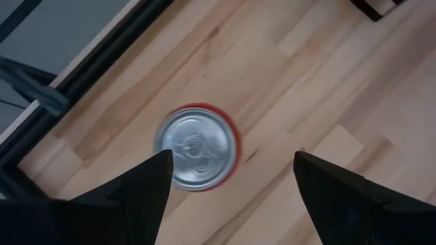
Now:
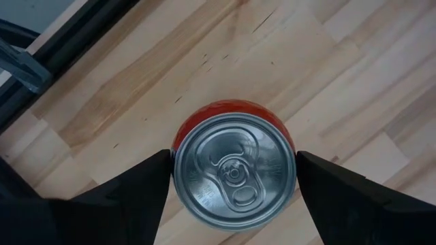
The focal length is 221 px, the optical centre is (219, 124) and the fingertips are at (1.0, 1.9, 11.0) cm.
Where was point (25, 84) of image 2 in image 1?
[49, 110]
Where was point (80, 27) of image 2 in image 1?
[90, 64]
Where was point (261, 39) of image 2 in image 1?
[230, 60]
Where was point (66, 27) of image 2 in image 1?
[80, 65]
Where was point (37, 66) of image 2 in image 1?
[58, 95]
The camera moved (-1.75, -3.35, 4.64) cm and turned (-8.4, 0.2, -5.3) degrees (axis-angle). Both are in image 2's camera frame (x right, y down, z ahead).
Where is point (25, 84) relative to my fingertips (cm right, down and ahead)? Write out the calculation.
Match in image 1: (49, 110)
Lens distortion: small
Without the rotation = (49, 110) rotated by (8.4, -0.2, 5.3) degrees = (47, 61)
Parallax in y = 61 - 84 = -23 px
Pixels from centre = 61 - 124 = -63 px
Depth = (focal length * move down - pixels from centre * move ahead) / parallax = (221 * (-3.35) - (-63) * 4.64) / (-23) = (-740.35 - (-292.32)) / (-23) = -448.03 / (-23) = 19.5 cm
Right of the camera: about -17.3 cm
Down from the camera: about -3.6 cm
From the fingertips = (right, down, depth) - fingertips = (-17.3, -3.6, 19.5) - (1.0, 1.9, 11.0) = (-18.3, -5.5, 8.5) cm
Between the fingers? no
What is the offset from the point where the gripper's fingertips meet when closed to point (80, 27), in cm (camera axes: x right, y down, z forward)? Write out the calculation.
Match in image 1: (90, 64)
Lens distortion: small
Without the rotation = (90, 64) rotated by (8.4, -0.2, 5.3) degrees = (90, 15)
Parallax in y = 15 - 27 = -12 px
Pixels from centre = 15 - 124 = -109 px
Depth = (focal length * move down - pixels from centre * move ahead) / parallax = (221 * (-3.35) - (-109) * 4.64) / (-12) = (-740.35 - (-505.76)) / (-12) = -234.59 / (-12) = 19.5 cm
Right of the camera: about -12.5 cm
Down from the camera: about -8.7 cm
From the fingertips = (right, down, depth) - fingertips = (-12.5, -8.7, 19.5) - (1.0, 1.9, 11.0) = (-13.5, -10.6, 8.5) cm
Between the fingers? no
